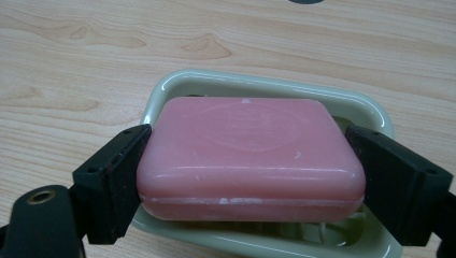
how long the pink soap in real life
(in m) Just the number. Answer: 0.069
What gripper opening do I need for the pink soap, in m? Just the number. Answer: 0.046
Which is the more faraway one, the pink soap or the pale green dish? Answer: pale green dish
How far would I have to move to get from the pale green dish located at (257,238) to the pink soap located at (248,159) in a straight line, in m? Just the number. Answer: 0.042
